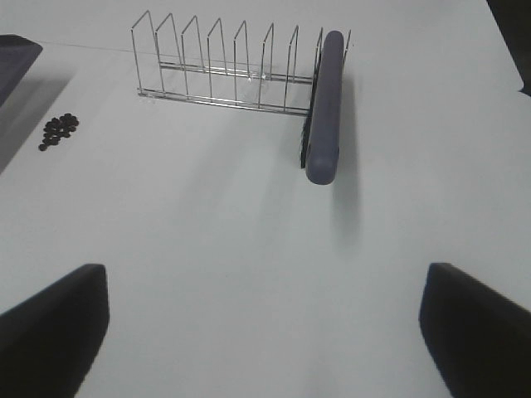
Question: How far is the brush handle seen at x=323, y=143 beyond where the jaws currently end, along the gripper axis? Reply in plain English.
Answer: Something like 24.3 cm.

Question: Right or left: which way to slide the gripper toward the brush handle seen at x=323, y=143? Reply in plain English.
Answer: I'm going with right.

